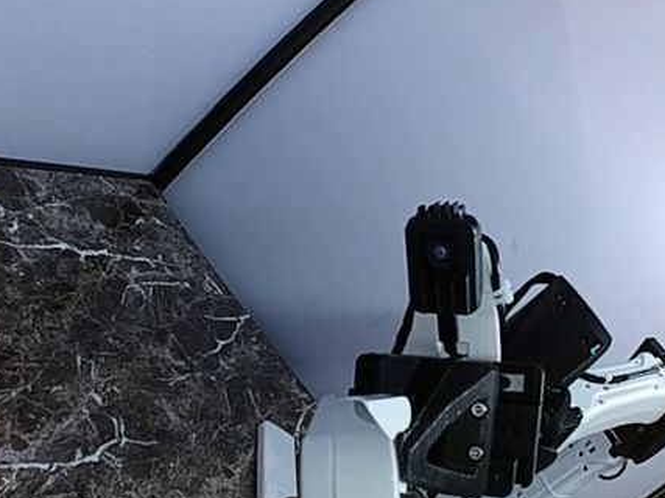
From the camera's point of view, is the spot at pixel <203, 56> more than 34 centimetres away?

yes

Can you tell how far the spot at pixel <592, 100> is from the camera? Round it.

It's roughly 75 centimetres from the lens.

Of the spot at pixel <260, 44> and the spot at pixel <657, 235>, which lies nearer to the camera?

the spot at pixel <657, 235>

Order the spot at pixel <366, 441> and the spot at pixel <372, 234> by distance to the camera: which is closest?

The spot at pixel <366, 441> sits closer.

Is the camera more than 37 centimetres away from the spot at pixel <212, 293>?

yes

